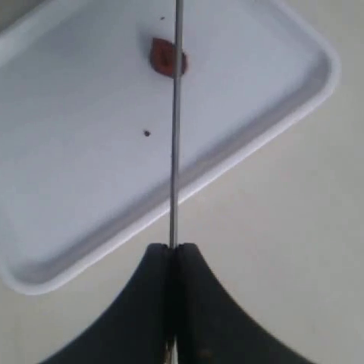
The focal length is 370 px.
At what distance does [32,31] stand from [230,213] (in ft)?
0.676

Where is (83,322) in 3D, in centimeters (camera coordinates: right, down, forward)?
(-6.0, 8.5, 23.1)

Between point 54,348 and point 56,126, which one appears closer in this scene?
point 54,348

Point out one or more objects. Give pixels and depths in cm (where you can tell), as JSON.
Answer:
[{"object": "skewer", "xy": [176, 114]}, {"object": "tray", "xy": [81, 151], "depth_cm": 25.5}]

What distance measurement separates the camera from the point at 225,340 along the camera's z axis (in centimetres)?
6.9

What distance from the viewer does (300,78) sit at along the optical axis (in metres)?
0.242

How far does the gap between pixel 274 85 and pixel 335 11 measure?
0.068 metres

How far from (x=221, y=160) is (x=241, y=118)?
32 millimetres

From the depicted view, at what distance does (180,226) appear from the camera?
0.234 meters

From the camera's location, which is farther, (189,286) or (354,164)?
(354,164)

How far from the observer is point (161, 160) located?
0.801 feet

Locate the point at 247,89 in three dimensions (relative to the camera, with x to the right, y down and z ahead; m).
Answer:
(0.043, -0.061, 0.246)

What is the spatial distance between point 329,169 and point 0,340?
22.8 centimetres

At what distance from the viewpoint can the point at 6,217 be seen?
255 millimetres

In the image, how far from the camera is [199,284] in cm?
9.1

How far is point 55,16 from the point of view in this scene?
28.4cm

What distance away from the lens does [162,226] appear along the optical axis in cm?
23.4

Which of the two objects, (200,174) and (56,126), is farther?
(56,126)
